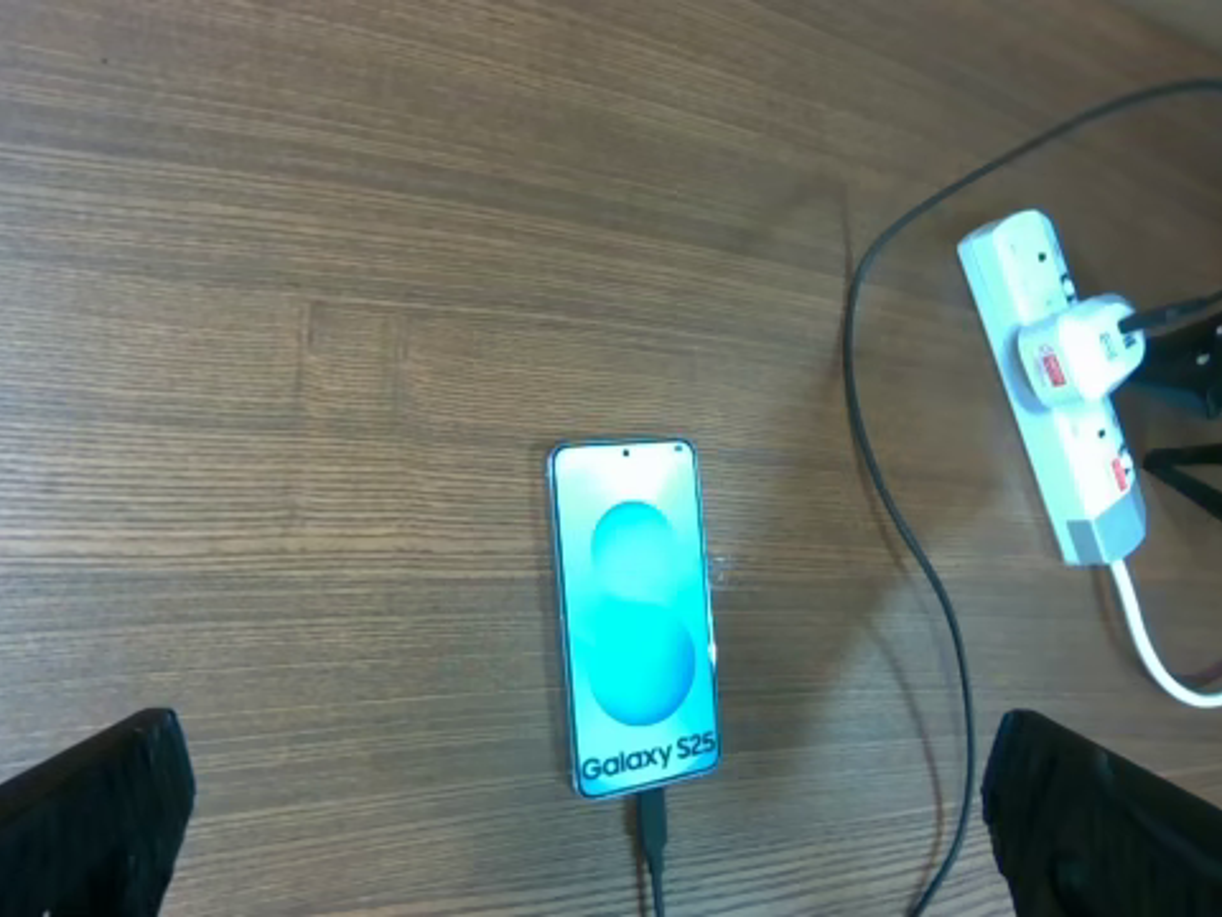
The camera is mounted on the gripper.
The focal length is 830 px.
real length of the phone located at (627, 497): 145 mm
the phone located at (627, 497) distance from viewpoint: 355 mm
